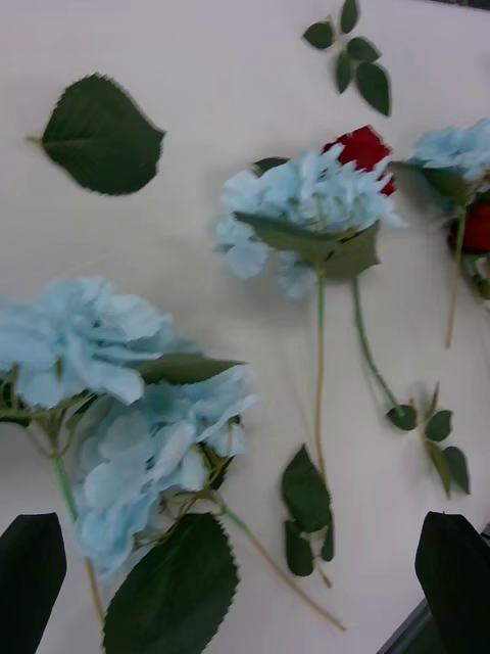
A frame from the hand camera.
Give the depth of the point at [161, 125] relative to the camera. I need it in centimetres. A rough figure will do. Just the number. 37
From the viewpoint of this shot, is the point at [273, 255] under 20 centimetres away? No.
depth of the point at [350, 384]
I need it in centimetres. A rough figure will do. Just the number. 42
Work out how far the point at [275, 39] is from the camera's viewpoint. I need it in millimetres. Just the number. 468
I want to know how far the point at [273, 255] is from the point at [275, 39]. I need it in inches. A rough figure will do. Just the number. 11
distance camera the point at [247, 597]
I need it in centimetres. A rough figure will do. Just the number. 33
